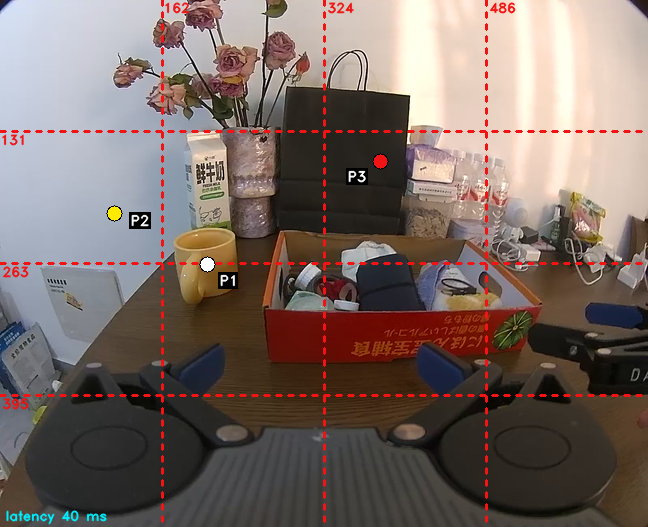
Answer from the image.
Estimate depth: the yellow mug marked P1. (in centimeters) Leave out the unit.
39.8
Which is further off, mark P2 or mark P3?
mark P2
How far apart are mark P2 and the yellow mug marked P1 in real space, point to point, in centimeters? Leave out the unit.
58.8
